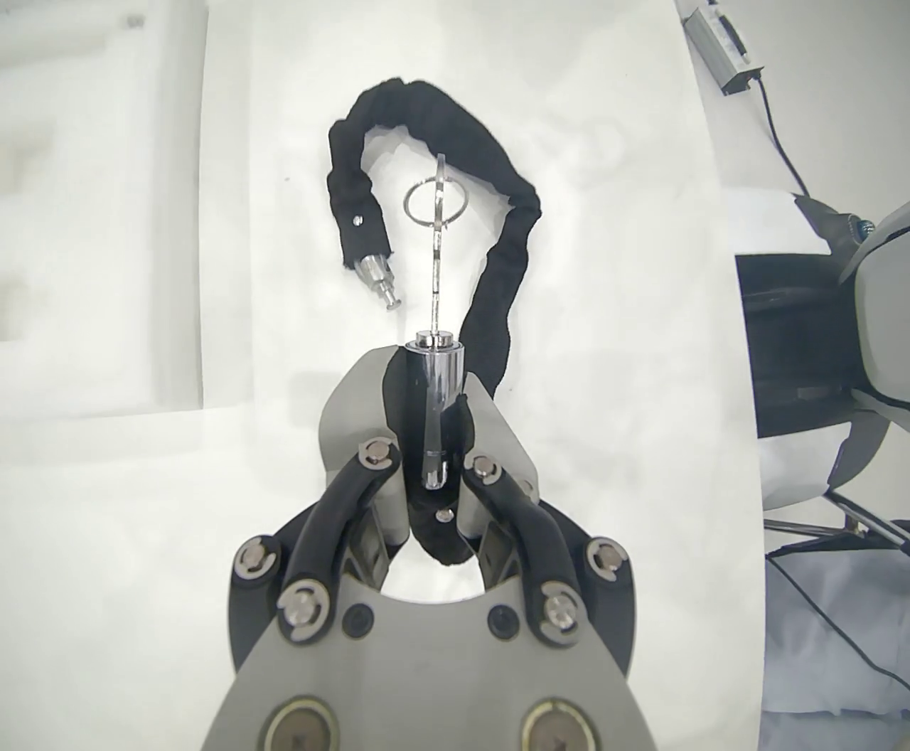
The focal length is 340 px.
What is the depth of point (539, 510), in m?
0.075
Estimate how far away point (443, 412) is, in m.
0.108
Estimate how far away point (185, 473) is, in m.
0.209
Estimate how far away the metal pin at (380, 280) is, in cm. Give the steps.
Physical size ≈ 3.7 cm
Endpoints: (365, 257), (398, 306)
Apparent size = √((398 - 365)² + (306 - 257)²) = 59 px
Distance = focal length × physical size / apparent size = 340 × 3.7 / 59 = 21.3 cm
